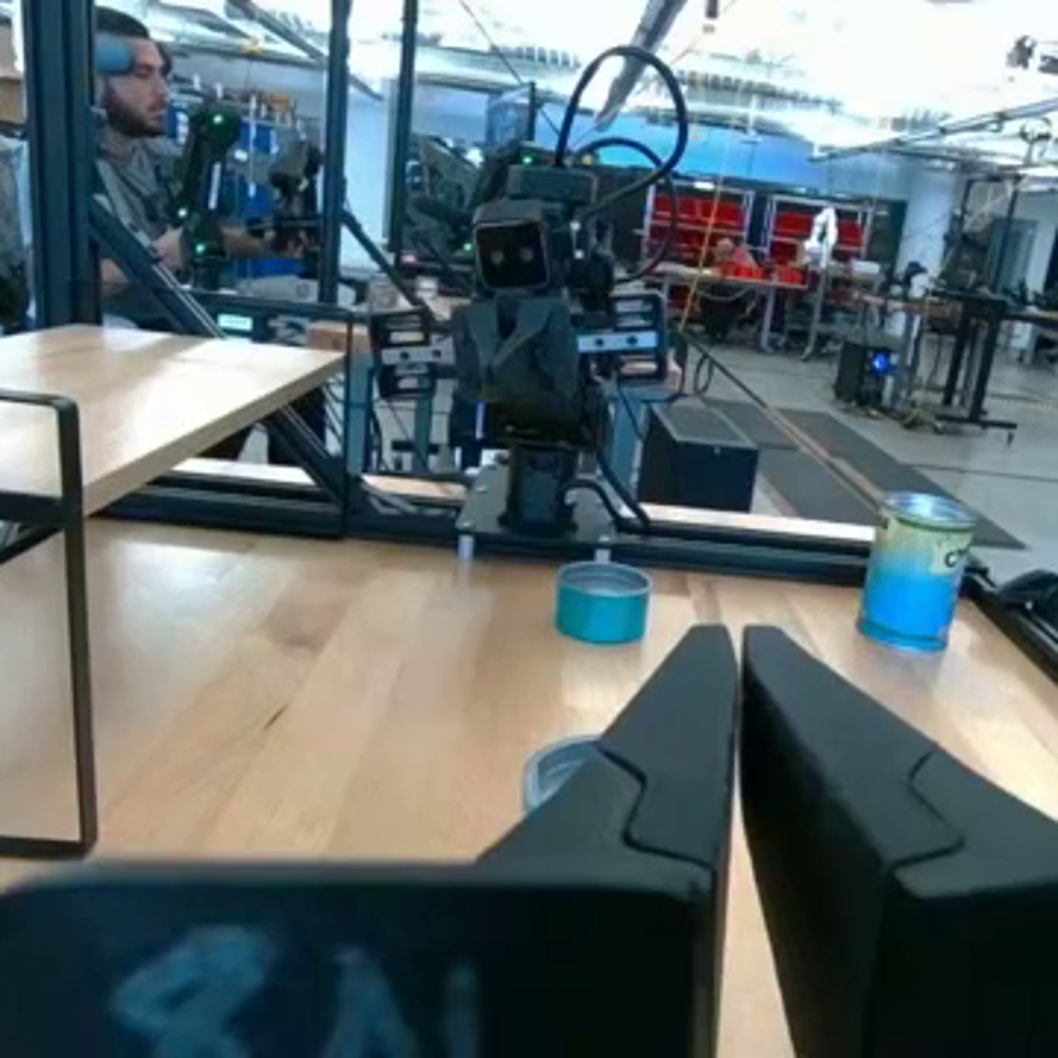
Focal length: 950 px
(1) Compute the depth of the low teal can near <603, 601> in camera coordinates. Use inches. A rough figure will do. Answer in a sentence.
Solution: Along the camera's viewing axis, the low teal can near <603, 601> is 24 inches out.
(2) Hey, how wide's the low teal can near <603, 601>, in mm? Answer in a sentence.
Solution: The true width of the low teal can near <603, 601> is 60 millimetres.
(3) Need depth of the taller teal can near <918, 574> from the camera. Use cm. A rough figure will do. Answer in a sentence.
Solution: From the lens, the taller teal can near <918, 574> is about 66 centimetres away.
